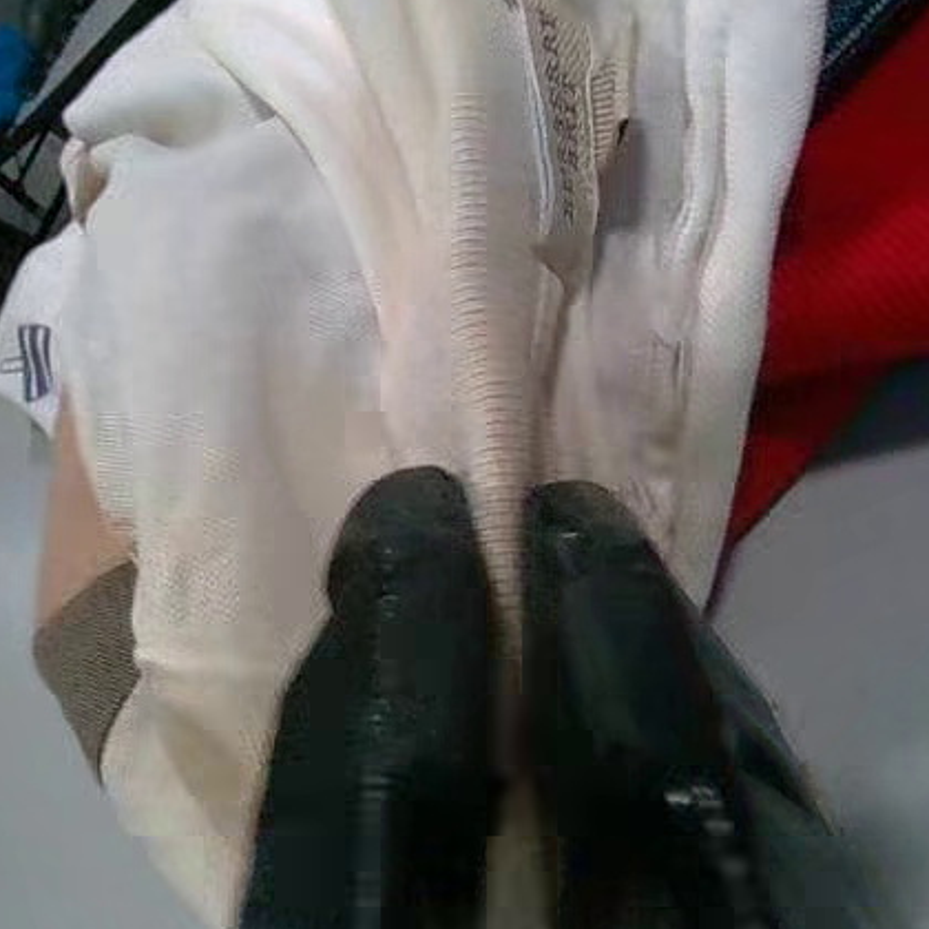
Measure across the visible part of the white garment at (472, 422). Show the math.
Real size: about 10.2 cm
Edges: (78, 422), (744, 422)
Size in pixels = 744 - 78 = 666 px
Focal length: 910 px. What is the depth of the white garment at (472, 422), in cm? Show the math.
Depth = focal length * real size / size in pixels = 910 * 10.2 / 666 = 13.9 cm
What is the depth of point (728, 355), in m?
0.12
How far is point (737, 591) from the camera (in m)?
0.12
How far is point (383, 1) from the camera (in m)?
0.14
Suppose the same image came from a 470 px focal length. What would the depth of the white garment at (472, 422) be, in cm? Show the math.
Depth = focal length * real size / size in pixels = 470 * 10.2 / 666 = 7.2 cm
